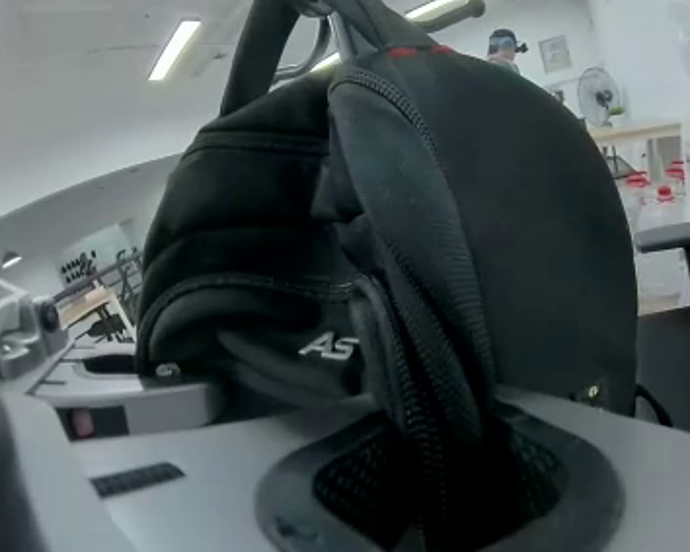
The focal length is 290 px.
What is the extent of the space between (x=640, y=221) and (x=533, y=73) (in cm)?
378.5

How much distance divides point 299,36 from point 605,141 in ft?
15.041

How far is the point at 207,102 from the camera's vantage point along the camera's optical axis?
440.0 centimetres

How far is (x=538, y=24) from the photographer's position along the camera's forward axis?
2.680 m

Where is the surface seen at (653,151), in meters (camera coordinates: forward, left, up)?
(1.379, -2.453, 1.022)

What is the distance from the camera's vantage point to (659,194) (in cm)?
74.8

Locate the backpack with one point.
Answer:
[494,184]

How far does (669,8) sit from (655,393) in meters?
1.175

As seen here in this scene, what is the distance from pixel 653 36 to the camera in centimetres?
77.4

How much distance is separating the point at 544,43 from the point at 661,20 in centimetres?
302.2

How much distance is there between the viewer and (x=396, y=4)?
3.202 metres

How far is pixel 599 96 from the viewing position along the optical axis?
2112 millimetres

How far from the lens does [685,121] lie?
0.480 metres

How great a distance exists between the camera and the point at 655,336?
14.24 inches

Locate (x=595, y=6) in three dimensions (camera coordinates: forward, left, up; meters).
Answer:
(1.739, -2.640, 3.241)
